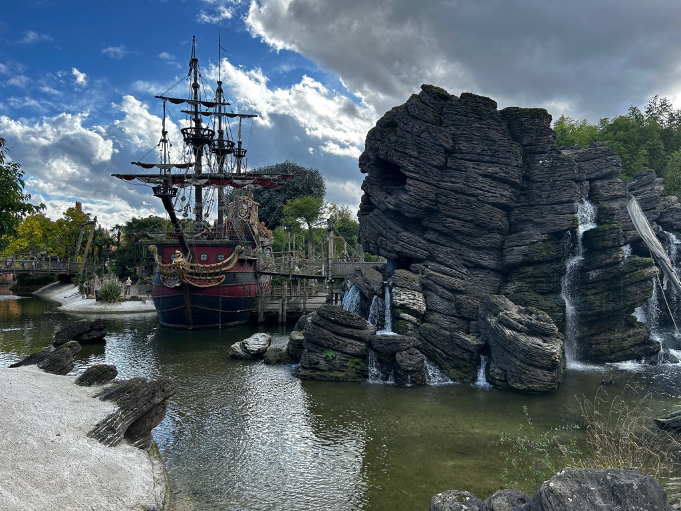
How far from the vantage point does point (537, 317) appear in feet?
60.8

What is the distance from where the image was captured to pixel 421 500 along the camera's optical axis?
31.6 feet

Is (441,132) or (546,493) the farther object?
(441,132)

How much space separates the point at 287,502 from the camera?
9.53m

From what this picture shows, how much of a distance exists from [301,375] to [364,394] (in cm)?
317

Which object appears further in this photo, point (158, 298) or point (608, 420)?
point (158, 298)

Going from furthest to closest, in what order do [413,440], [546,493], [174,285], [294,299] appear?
1. [294,299]
2. [174,285]
3. [413,440]
4. [546,493]

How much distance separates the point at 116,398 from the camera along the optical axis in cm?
1194

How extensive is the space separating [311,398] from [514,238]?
1319 centimetres

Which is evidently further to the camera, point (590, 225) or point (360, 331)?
point (590, 225)

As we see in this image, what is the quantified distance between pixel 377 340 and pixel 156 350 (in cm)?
1291

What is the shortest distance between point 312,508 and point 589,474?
615 cm

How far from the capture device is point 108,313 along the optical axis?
3756 centimetres

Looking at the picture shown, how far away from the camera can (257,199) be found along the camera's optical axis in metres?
69.3

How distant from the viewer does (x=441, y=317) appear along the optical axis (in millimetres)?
21203

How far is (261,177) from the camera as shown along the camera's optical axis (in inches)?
1649

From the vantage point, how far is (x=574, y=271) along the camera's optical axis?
22.5 meters

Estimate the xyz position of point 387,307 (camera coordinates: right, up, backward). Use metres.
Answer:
(2.41, -2.65, -23.00)

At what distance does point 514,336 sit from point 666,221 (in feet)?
55.1

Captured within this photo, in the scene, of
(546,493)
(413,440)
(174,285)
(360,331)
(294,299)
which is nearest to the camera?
(546,493)

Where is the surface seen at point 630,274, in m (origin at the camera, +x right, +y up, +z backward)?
(13.87, -0.91, -21.36)

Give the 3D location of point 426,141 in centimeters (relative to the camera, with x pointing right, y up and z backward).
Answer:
(460, 609, -2388)

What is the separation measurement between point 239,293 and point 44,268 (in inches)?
1363
